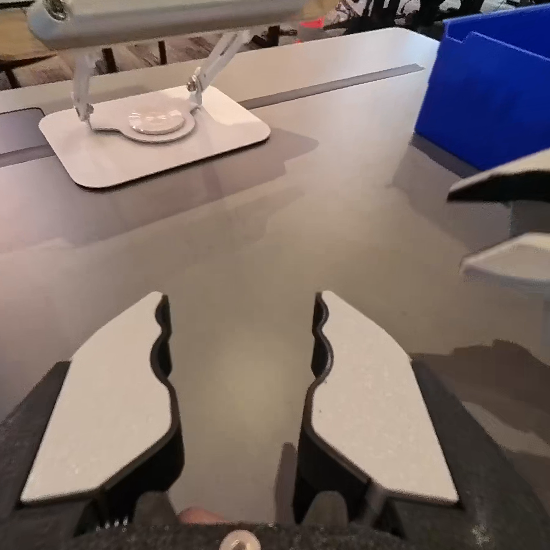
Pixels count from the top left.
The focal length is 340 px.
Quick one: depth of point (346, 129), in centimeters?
44.6 cm
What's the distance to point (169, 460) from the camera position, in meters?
0.065 m
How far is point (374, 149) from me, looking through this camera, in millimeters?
416 mm
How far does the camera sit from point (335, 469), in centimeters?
6.4 cm
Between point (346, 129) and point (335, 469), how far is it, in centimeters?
44.3 cm
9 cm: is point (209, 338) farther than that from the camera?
yes
